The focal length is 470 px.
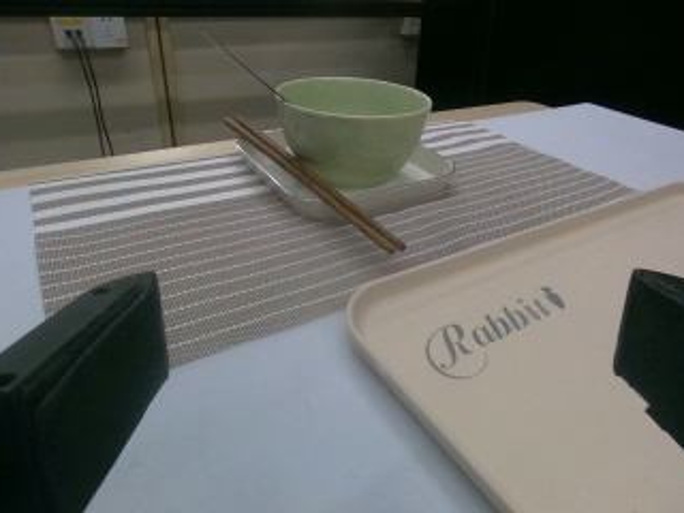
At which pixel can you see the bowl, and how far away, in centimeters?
[353,129], 31.6 centimeters

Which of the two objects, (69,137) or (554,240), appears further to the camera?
(69,137)

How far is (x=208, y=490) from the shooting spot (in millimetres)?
161

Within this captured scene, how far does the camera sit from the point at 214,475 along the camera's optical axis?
0.544 ft

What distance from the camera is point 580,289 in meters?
0.271

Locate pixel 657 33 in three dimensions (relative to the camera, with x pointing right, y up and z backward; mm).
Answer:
(753, 534, -1093)

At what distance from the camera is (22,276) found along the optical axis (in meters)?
0.258

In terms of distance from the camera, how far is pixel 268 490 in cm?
16.2

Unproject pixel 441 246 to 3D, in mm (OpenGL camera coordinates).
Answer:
(66, 6, -309)

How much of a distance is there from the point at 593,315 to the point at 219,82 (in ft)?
4.826

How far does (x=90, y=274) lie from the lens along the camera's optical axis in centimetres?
26.2

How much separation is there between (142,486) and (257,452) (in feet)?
0.134

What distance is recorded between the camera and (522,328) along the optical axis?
9.40 inches

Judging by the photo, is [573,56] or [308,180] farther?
[573,56]

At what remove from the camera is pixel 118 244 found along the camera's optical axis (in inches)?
11.42

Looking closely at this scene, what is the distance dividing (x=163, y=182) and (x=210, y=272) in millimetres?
133

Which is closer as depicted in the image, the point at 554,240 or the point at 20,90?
the point at 554,240

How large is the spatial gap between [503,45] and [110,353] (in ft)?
5.339
